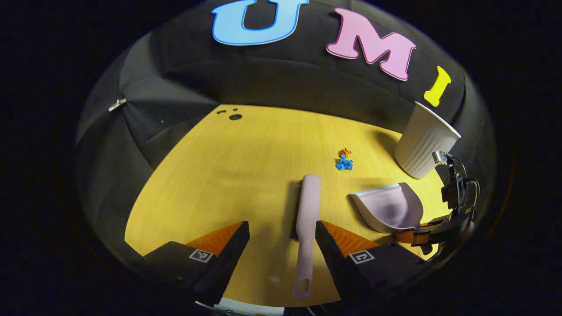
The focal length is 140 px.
The ungrasped broom near x=307, y=210 lies at a distance from the point at x=312, y=184 of about 57 mm.
Given the point at x=346, y=116 and the ungrasped broom near x=307, y=210, the farther one from the lens is the point at x=346, y=116.
The segment joining the point at x=227, y=115 and the point at x=293, y=159 has a length of 348 mm.
Measured from the camera, the point at x=203, y=129 is 420 mm away.
Relative to the camera, the point at x=227, y=115 sits at a depth of 498 mm.
